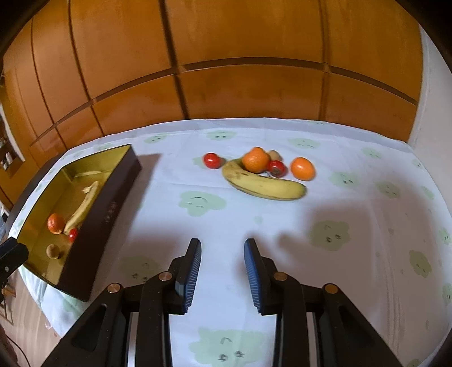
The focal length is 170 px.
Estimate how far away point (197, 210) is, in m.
0.24
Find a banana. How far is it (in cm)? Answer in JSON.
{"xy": [267, 187], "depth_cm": 21.8}
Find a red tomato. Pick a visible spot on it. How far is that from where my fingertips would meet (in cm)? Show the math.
Where the fingertips would meet: pixel (223, 245), depth ≈ 12.9 cm
Red tomato: pixel (212, 161), depth ≈ 28.2 cm
Forward = object depth - fingertip depth = 28.2 - 12.9 = 15.3 cm
Right of the fingertips ≈ -1.7 cm
Down from the fingertips ≈ -9.5 cm
Distance = √(forward² + right² + down²) = √(15.3² + (-1.7)² + (-9.5)²) = 18.1 cm
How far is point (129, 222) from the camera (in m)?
0.23
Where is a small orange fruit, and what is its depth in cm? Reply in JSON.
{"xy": [256, 159], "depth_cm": 25.3}
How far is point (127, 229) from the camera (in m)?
0.22
